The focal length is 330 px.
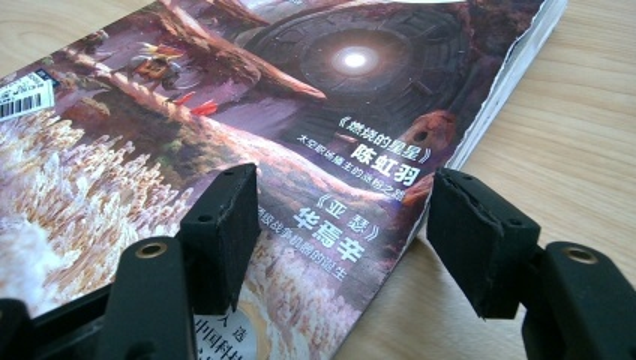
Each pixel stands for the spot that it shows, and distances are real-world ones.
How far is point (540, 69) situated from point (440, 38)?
0.175ft

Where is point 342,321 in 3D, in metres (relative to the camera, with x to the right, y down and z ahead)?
(0.007, 0.036, 0.083)

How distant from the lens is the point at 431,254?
0.343 feet

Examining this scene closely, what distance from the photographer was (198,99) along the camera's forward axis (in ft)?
0.46

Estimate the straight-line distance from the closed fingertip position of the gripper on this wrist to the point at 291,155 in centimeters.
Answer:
2.5

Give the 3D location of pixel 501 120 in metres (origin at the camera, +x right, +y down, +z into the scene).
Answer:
(0.081, -0.026, 0.142)

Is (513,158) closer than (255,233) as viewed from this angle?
No

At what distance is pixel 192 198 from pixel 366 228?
5.6 centimetres

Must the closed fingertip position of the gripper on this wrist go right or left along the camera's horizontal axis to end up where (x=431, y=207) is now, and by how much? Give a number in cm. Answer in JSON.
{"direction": "right", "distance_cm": 2.5}

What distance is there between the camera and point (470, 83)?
0.13 m

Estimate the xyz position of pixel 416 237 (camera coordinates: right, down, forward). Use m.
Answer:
(0.031, 0.018, 0.102)

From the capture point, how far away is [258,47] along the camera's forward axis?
163mm

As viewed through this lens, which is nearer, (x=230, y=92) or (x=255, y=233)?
(x=255, y=233)

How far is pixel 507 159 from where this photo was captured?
130mm

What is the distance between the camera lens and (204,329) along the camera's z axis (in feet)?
0.27

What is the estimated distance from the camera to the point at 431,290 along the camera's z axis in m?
0.10

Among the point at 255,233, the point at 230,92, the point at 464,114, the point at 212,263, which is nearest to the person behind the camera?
the point at 212,263

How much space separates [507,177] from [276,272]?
0.10m

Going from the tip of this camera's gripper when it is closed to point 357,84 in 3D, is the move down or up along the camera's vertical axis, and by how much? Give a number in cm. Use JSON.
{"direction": "up", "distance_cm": 4.9}

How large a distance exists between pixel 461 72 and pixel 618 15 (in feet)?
0.41

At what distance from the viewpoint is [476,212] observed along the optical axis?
0.07 meters

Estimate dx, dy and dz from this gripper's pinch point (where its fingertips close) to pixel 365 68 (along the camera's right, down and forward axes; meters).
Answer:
(0.013, -0.059, 0.033)

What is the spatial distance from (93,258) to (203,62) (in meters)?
0.10

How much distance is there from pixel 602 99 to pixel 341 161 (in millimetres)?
131

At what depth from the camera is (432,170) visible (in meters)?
0.10

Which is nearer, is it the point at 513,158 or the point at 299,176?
the point at 299,176

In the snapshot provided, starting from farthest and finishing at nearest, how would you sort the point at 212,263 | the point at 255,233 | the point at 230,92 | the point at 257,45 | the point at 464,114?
1. the point at 257,45
2. the point at 230,92
3. the point at 464,114
4. the point at 255,233
5. the point at 212,263
